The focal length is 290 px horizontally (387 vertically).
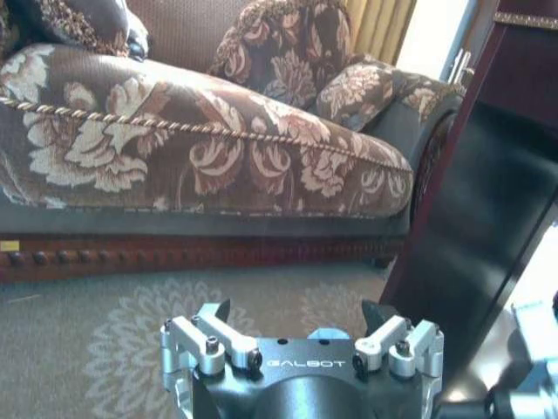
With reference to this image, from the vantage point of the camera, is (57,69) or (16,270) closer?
(57,69)

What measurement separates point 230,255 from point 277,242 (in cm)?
17.7

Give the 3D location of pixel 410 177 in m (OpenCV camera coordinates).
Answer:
(0.535, -0.109, 1.192)

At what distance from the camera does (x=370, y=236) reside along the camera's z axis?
1.283 metres

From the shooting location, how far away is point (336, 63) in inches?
62.45

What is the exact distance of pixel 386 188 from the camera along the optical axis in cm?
109.4

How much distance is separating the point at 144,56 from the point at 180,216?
19.99 inches

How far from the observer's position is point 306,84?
1.462 metres

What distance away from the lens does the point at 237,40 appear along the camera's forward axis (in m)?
1.253

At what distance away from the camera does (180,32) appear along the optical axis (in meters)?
1.288

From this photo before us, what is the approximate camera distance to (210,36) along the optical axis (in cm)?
136.2

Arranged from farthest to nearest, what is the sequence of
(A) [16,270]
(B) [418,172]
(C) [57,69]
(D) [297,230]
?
(B) [418,172]
(D) [297,230]
(A) [16,270]
(C) [57,69]

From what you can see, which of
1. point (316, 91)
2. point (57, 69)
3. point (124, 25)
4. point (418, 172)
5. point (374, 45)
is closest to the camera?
point (57, 69)

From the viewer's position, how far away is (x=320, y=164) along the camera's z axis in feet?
2.852

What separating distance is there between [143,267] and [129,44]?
1.827 feet

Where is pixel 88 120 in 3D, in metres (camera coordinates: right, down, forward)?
(-0.365, -0.128, 0.528)

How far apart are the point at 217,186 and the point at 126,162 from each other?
0.663 feet

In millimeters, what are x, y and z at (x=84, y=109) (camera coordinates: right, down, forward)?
(-371, -143, 525)

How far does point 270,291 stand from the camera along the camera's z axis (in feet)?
3.408

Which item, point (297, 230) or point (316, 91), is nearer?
point (297, 230)

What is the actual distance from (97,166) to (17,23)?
0.901 feet

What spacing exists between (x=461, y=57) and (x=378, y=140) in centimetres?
155.6

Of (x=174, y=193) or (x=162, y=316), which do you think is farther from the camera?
(x=162, y=316)
